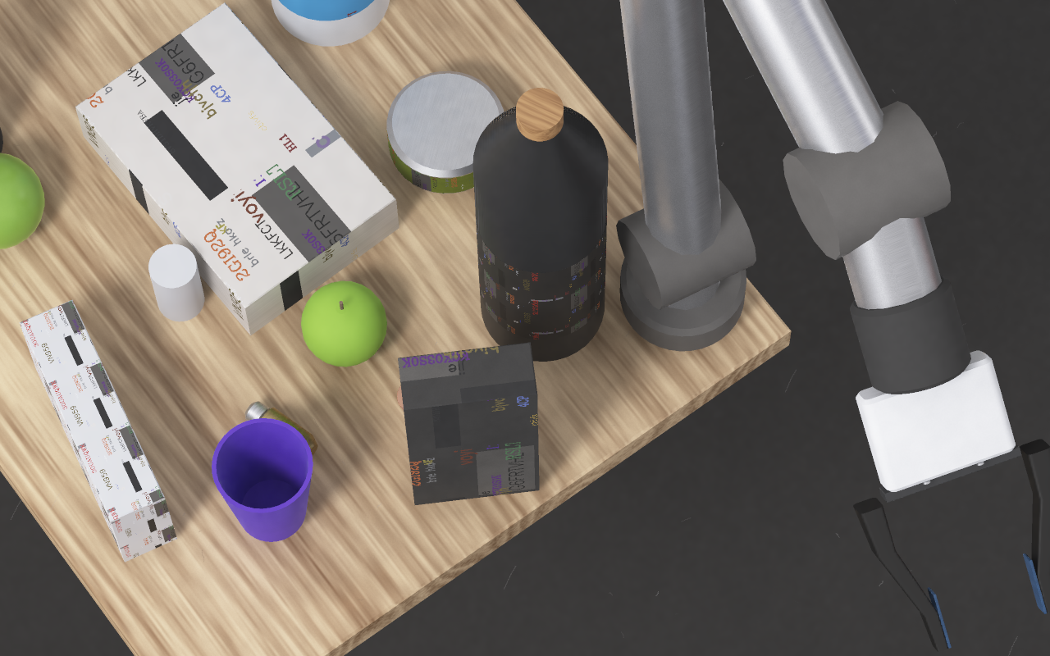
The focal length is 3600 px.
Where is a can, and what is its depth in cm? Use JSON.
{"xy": [440, 129], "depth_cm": 256.5}
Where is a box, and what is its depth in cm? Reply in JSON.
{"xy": [471, 422], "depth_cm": 236.1}
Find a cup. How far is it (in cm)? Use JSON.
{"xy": [264, 476], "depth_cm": 249.1}
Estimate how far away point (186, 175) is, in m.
2.536
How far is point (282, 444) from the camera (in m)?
2.447
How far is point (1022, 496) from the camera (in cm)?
334.7
